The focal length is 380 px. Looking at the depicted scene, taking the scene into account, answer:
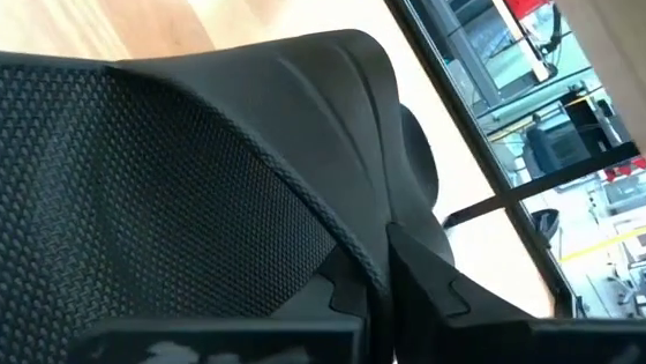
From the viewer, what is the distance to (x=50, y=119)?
0.324ft

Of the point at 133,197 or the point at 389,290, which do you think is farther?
the point at 133,197

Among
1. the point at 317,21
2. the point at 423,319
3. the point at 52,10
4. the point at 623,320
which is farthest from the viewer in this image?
the point at 317,21

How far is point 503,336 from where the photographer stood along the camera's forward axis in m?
0.04

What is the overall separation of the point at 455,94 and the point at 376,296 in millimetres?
439

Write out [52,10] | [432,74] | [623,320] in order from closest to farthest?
[623,320], [52,10], [432,74]

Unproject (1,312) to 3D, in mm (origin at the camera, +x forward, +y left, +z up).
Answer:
(87, 73, -30)

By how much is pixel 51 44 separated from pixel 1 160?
7.0 centimetres

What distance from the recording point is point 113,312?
0.10 m

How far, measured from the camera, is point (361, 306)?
0.199 feet

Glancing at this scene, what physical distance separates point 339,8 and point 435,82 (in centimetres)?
17.8

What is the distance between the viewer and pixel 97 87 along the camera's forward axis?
105mm

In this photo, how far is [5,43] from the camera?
0.13m

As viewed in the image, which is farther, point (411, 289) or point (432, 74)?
point (432, 74)

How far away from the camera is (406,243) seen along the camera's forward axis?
89mm

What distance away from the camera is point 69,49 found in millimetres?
144

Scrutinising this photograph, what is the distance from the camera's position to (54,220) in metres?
0.10

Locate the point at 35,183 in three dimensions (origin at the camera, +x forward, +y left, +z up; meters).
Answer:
(0.095, 0.072, 0.000)

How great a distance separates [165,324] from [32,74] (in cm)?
9.6

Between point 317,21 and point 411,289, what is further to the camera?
point 317,21

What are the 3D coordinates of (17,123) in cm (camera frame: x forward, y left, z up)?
(9.5, 7.6, 1.5)

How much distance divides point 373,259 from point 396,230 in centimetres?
2.2
